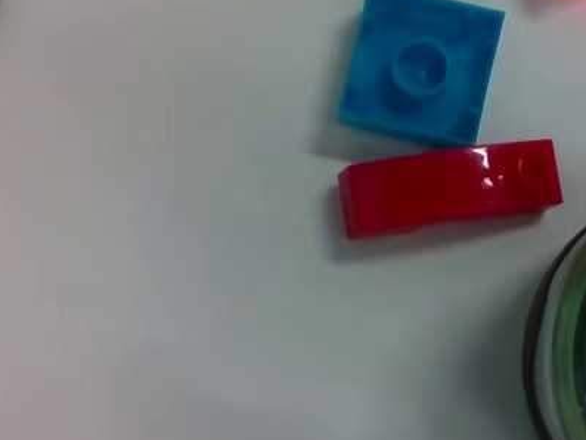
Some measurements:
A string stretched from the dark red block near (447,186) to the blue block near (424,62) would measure 3.0 centimeters.
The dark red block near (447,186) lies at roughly 20.2 centimeters from the camera.
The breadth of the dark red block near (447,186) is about 1.7 centimeters.
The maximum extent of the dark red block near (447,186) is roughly 5.0 centimeters.
